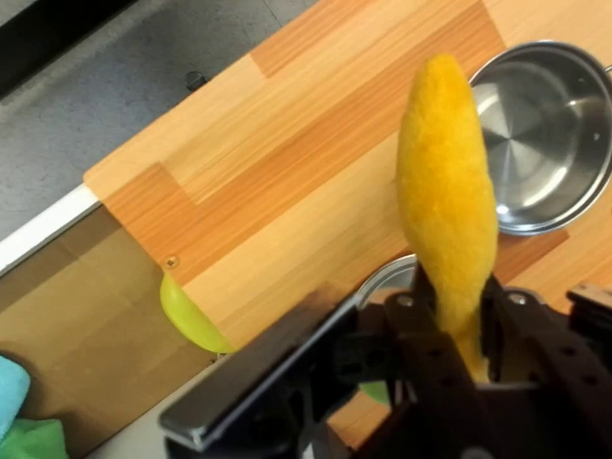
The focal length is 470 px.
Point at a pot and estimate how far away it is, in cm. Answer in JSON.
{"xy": [549, 140], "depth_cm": 26.9}
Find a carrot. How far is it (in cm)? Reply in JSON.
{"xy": [445, 173], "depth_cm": 14.0}
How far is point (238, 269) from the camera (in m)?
0.275
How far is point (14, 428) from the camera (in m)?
0.342
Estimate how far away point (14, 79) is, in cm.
69.2
